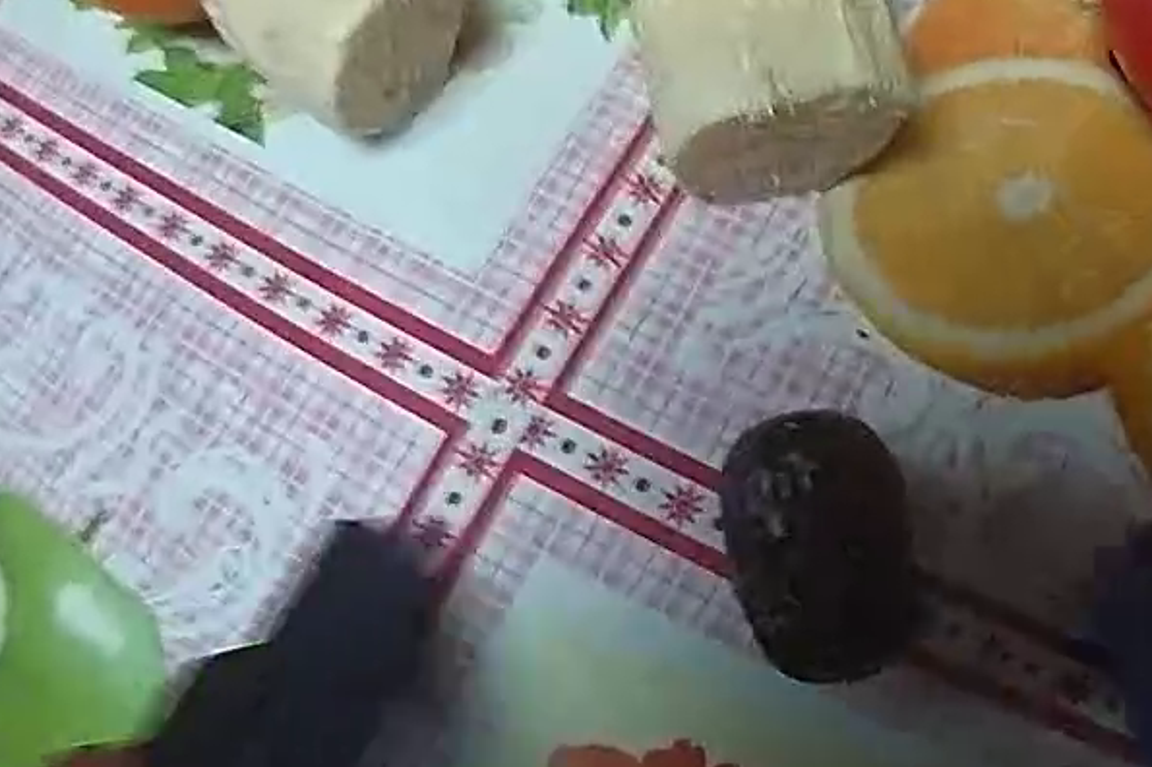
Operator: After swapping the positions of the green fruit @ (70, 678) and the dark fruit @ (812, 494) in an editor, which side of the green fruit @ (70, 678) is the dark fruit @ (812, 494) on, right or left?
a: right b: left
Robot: b
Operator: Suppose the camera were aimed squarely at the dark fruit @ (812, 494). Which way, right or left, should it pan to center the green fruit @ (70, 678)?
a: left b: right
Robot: a
